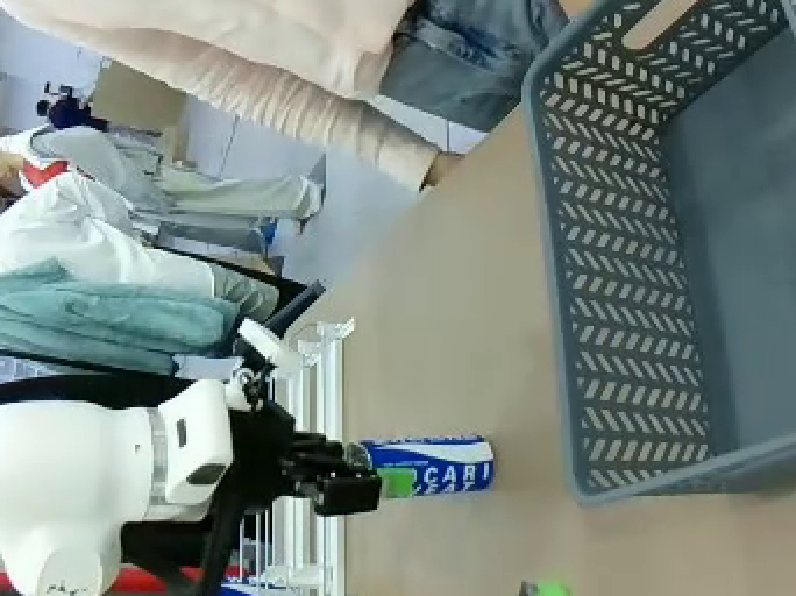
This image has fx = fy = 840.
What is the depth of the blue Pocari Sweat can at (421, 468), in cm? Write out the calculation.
Real span ~ 5.1 cm
Edge pixels: (420, 437), (423, 495)
Span in the image = sqrt((423 - 420)**2 + (495 - 437)**2) = 58 px
Depth = focal length * real span / span in the image = 840 * 5.1 / 58 = 73.9 cm
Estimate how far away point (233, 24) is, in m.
0.77
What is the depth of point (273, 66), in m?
0.82
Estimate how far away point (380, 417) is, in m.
1.00
